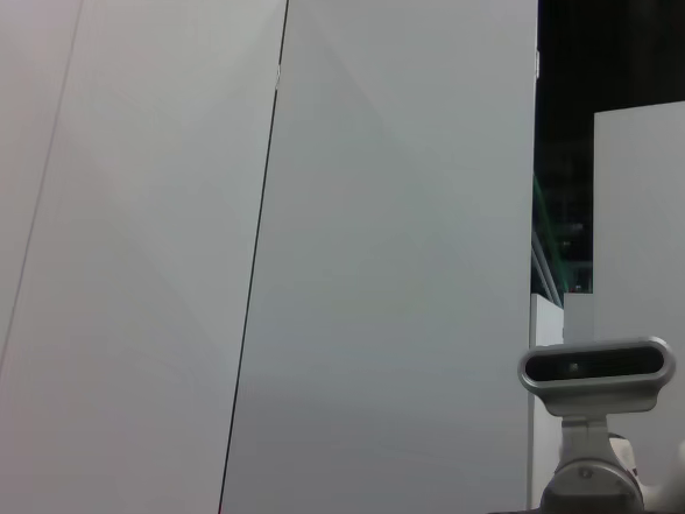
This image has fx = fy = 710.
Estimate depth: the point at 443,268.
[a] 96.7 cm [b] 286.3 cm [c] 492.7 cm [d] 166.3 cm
a
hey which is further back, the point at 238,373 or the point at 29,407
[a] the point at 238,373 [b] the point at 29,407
a
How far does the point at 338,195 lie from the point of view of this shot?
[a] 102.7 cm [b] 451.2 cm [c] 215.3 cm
a
